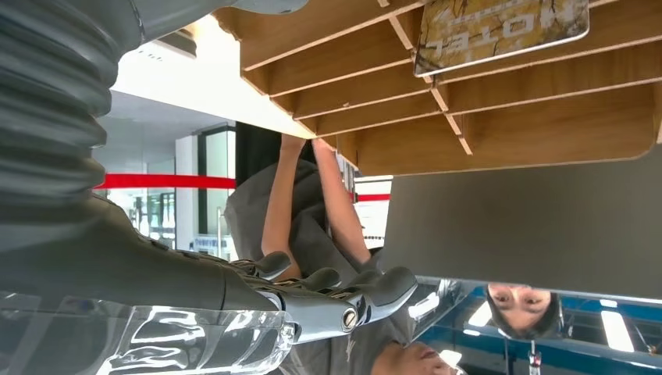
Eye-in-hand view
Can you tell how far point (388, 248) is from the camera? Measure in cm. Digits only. 32.8
